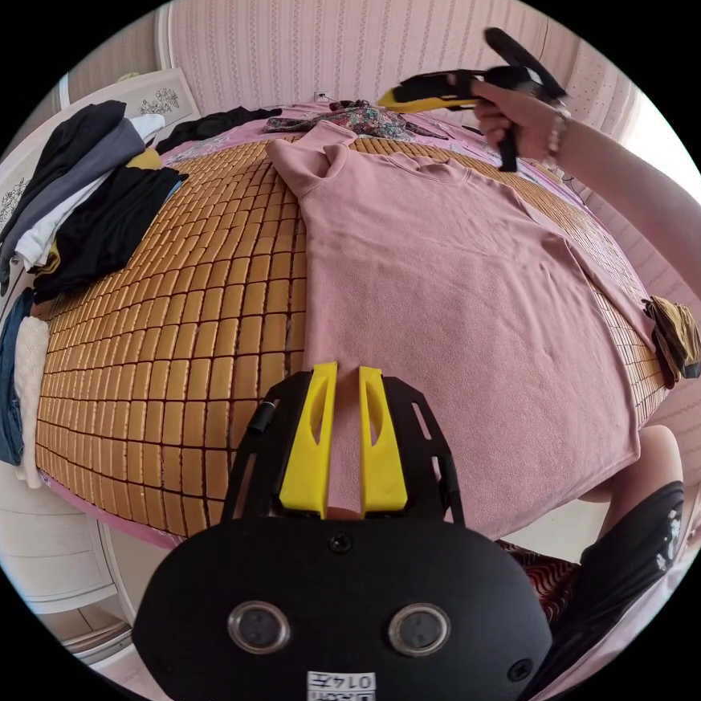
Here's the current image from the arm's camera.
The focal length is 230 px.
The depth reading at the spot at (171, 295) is 258mm.
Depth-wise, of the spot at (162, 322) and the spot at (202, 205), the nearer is the spot at (162, 322).
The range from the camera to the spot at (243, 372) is 218mm.
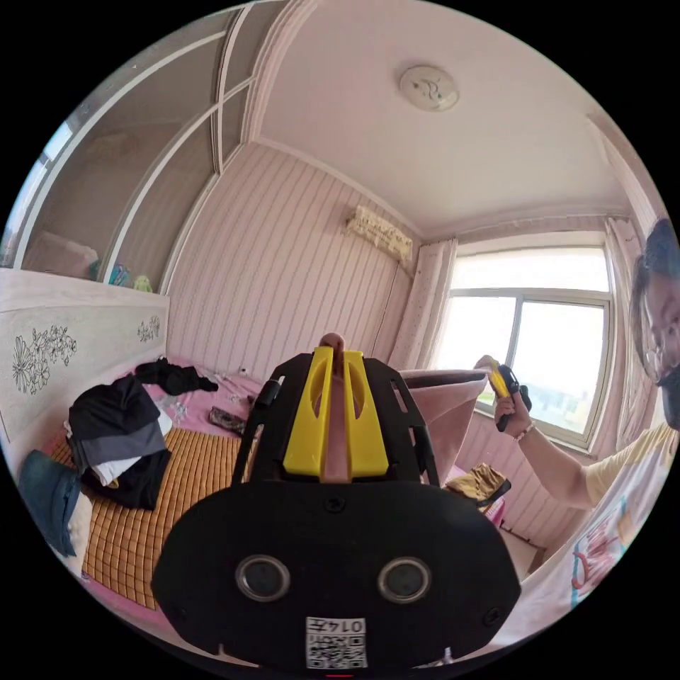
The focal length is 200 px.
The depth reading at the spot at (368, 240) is 2231mm.
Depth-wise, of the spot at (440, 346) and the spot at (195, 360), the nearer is the spot at (195, 360).
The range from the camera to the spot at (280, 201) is 1767mm.
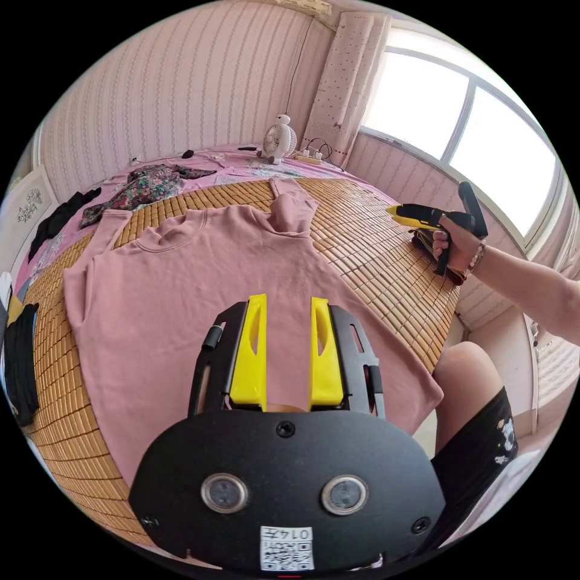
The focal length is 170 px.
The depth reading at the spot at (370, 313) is 302mm.
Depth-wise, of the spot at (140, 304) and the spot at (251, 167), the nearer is the spot at (140, 304).
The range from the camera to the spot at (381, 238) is 523mm.
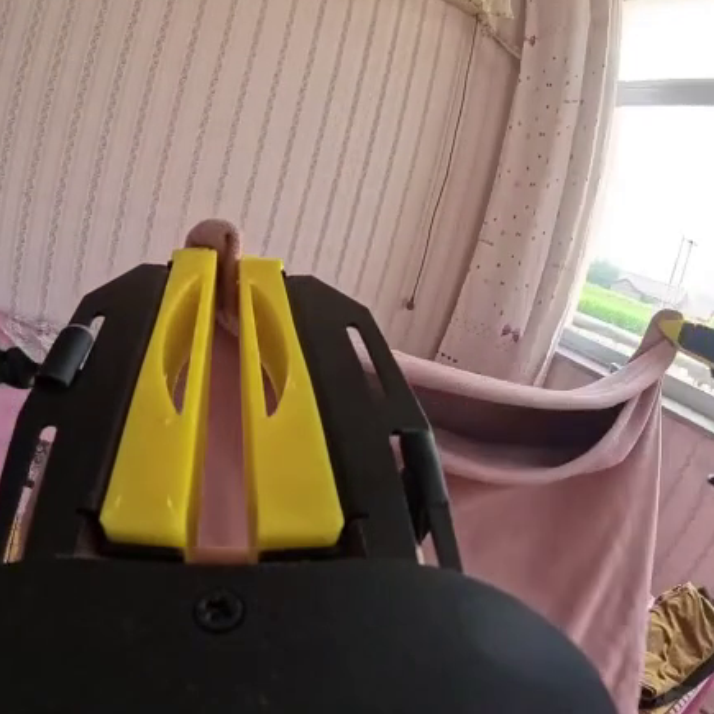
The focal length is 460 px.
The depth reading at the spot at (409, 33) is 1841mm.
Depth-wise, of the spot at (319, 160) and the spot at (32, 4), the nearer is the spot at (32, 4).
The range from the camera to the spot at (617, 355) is 2033mm.
